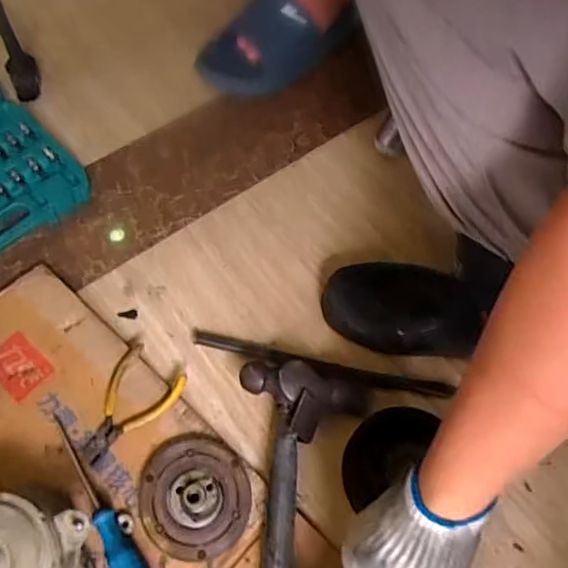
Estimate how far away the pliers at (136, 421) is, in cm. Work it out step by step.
Opposite edges: (142, 345), (81, 448)
Actual span parallel to the image plane: about 11.5 cm
Apparent span = sqrt((142 - 81)^2 + (448 - 345)^2) = 120 px
Focal length: about 570 px
Depth = focal length * actual span / apparent span = 570 * 11.5 / 120 = 54.6 cm
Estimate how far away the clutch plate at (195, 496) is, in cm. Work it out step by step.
Opposite edges: (195, 432), (195, 562)
Actual span parallel to the image plane: about 11.7 cm
Apparent span = 562 - 432 = 130 px
Depth = focal length * actual span / apparent span = 570 * 11.7 / 130 = 51.3 cm
